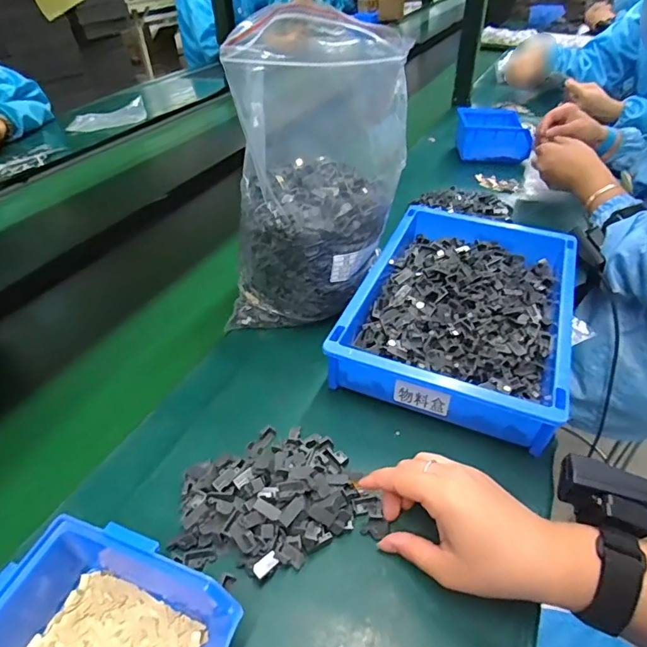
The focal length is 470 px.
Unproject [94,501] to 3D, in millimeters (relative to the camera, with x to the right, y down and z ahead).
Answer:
(-185, 144, 379)

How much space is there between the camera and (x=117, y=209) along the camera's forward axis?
1.15 meters

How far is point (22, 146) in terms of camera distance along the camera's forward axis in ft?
3.94

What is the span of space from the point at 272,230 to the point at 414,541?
296mm

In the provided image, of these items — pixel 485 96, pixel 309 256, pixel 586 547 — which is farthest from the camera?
pixel 485 96

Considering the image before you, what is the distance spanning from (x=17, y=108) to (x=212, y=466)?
1216mm

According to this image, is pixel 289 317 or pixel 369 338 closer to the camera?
pixel 369 338

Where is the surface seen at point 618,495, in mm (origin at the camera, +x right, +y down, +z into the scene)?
(198, 115, 314)

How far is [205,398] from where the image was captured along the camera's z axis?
1.503ft

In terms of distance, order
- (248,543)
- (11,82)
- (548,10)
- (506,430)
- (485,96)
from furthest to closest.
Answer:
(548,10) > (485,96) > (11,82) > (506,430) > (248,543)

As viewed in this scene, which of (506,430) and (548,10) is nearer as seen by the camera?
(506,430)

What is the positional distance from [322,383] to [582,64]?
137.9 centimetres

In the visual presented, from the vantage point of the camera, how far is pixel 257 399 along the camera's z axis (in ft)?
1.51

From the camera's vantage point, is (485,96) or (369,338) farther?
(485,96)

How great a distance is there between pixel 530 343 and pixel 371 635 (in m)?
0.30

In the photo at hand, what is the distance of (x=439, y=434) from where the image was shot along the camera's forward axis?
437 mm

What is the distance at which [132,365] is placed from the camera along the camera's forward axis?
0.58 metres

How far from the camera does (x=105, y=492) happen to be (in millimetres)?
385

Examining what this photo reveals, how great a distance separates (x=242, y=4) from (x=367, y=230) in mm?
2059

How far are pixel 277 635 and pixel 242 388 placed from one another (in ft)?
0.71

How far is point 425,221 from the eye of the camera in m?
0.63

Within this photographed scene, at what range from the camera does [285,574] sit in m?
0.34

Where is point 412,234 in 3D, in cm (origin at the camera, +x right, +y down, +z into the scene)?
(12.1, -12.1, 63.6)
